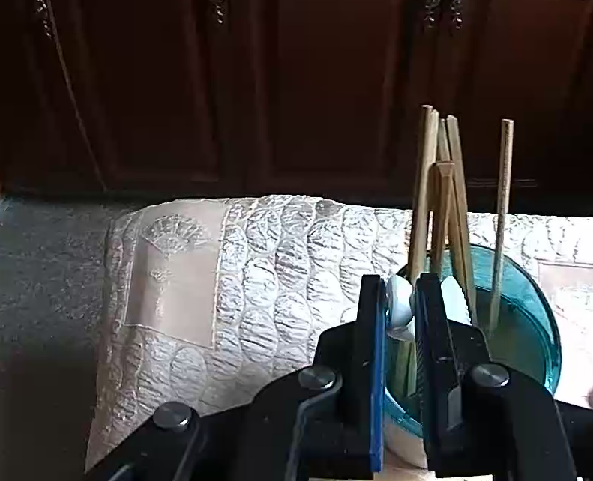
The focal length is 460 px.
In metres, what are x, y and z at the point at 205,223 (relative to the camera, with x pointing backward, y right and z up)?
(-0.412, -0.082, 0.014)

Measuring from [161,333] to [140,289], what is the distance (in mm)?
50

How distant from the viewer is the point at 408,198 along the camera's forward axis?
110.2cm

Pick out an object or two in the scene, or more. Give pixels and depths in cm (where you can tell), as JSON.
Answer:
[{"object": "quilted cover", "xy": [243, 278], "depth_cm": 39.0}, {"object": "white spoon", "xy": [399, 306], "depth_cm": 11.5}, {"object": "teal glass bowl", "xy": [531, 329]}]

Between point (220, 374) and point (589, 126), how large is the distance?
0.967 metres

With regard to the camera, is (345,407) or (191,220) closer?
(345,407)

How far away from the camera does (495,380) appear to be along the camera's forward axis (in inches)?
3.03

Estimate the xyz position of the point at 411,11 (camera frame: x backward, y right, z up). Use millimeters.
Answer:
(-740, 198, 413)

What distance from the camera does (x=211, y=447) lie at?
78mm

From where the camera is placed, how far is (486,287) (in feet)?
0.881

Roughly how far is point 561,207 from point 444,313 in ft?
3.938

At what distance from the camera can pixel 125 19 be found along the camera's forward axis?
0.792 m

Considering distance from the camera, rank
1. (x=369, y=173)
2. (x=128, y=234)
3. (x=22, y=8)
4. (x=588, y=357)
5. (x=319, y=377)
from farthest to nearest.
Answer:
(x=369, y=173), (x=22, y=8), (x=128, y=234), (x=588, y=357), (x=319, y=377)

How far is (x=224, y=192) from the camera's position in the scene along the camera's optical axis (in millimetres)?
1141

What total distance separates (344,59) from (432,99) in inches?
7.97

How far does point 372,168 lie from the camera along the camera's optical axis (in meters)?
1.043

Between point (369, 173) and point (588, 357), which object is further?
point (369, 173)

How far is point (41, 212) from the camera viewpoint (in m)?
1.223
